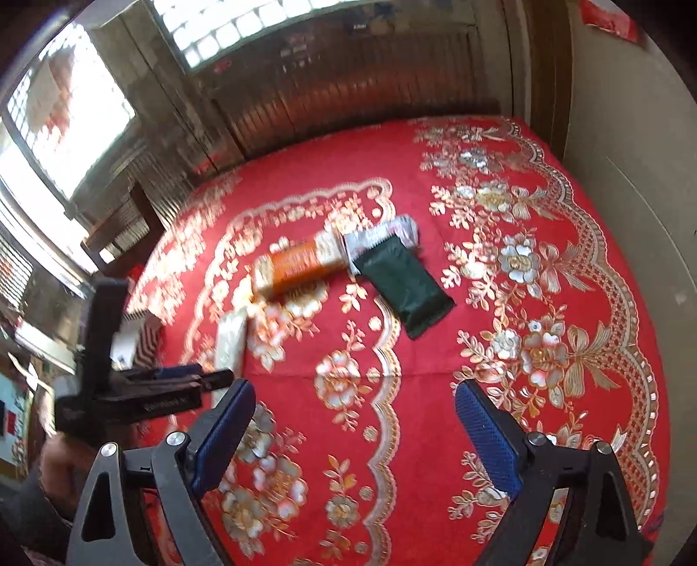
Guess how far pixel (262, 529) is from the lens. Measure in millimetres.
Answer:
178
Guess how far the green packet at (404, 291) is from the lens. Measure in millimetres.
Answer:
243
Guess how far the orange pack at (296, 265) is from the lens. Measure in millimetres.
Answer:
290
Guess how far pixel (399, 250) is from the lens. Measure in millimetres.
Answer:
256
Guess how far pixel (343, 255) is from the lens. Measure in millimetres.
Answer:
285
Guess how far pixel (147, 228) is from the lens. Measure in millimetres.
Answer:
608
